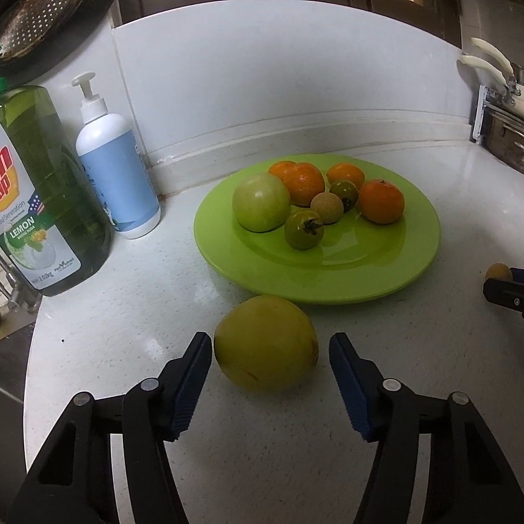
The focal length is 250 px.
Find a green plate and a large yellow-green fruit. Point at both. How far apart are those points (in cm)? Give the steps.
Green plate: at (361, 260), depth: about 17.3 cm
Large yellow-green fruit: at (265, 342), depth: about 9.9 cm
Gap in the image plane: about 7.8 cm
Depth gap = 17.3 - 9.9 = 7.4 cm
Straight-line distance = sqrt(gap in the image plane^2 + depth gap^2) = sqrt(7.8^2 + 7.4^2) = 10.8 cm
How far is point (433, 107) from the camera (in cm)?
34.3
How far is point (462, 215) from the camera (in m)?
0.210
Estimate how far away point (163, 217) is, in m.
0.262
